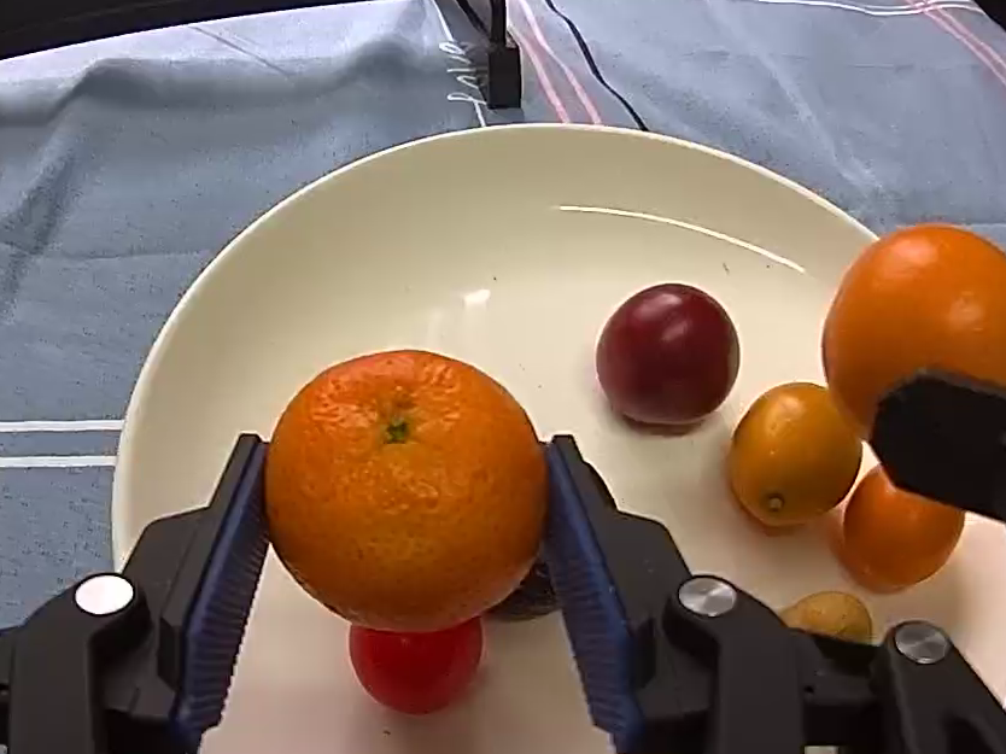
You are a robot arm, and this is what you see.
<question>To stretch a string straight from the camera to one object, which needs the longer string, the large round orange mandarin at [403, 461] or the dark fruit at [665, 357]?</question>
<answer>The dark fruit.</answer>
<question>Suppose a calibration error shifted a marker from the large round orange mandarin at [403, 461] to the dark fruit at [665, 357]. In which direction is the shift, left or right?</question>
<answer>Right.</answer>
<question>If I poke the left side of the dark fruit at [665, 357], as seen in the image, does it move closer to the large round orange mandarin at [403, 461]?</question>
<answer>No.</answer>
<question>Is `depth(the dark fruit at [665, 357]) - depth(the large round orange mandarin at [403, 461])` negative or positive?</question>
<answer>Positive.</answer>
